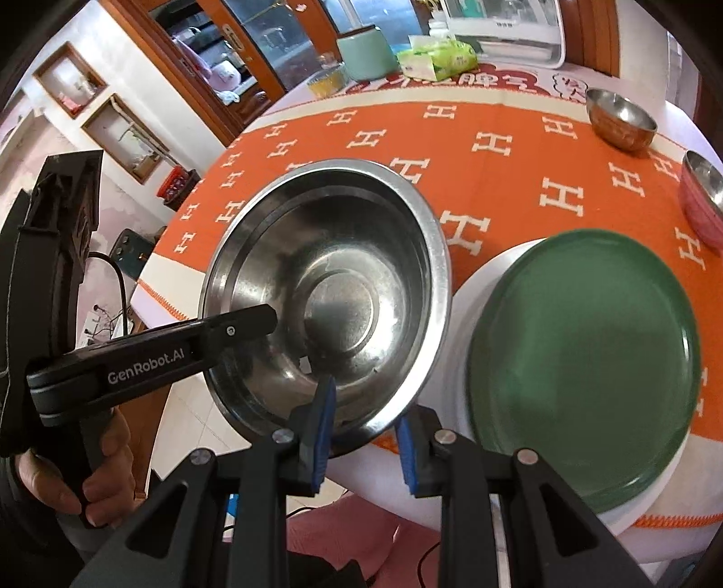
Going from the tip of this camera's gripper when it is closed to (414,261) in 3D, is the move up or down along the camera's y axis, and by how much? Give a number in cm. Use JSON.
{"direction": "up", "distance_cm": 6.0}

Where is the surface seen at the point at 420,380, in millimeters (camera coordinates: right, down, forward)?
(20, 23, 90)

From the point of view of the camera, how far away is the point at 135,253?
1.09m

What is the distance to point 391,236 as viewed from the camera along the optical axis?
0.455 feet

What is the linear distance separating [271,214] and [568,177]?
0.922ft

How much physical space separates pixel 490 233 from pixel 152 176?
1.77m

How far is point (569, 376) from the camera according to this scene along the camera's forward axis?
0.396 feet

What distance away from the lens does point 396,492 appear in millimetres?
156

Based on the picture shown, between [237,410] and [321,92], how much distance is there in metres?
0.62

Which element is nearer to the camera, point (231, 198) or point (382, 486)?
point (382, 486)

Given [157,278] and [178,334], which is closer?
[178,334]

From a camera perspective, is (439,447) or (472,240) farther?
(472,240)

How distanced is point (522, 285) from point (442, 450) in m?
0.12

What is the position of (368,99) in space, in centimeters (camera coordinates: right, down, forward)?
(1.1, -38.1, 39.0)

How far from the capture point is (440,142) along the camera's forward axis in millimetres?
275

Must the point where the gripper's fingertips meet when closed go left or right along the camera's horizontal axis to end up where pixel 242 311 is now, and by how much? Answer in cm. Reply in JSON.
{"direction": "left", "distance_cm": 6.6}

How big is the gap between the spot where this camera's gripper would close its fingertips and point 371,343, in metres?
0.03

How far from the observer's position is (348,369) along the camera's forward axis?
152mm

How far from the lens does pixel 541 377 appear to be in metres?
0.13

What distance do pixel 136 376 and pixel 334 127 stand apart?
446 millimetres

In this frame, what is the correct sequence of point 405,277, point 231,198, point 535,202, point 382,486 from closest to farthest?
1. point 405,277
2. point 382,486
3. point 535,202
4. point 231,198

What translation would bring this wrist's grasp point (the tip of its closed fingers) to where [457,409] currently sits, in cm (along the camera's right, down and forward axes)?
(5.4, 2.1, 2.0)

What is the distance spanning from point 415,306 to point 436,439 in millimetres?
67

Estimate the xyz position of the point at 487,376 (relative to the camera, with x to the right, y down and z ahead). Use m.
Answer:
(0.069, 0.036, 0.139)

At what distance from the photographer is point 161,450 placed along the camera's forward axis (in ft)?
3.72

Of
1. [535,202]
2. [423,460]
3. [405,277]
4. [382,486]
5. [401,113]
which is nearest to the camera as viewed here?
[423,460]

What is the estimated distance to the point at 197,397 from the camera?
1165 mm
